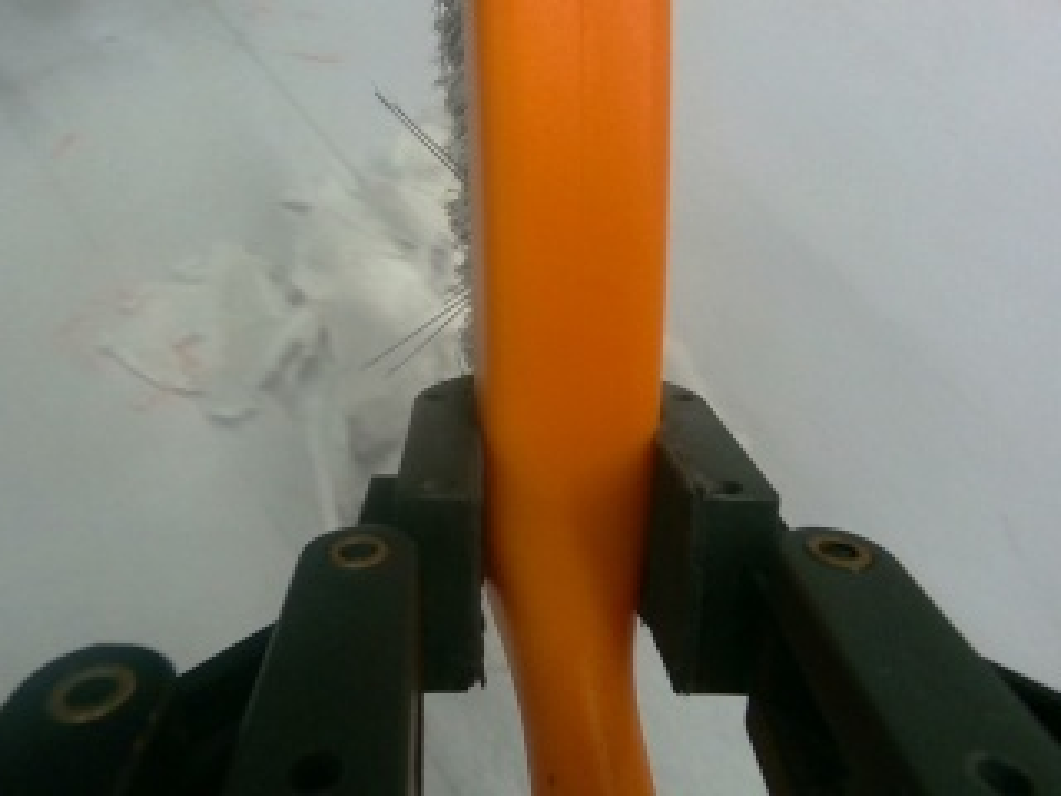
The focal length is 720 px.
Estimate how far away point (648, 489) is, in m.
0.090
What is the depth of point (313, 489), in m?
0.218
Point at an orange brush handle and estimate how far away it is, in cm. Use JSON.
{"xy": [565, 58], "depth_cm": 7.9}
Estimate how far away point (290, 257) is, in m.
0.252
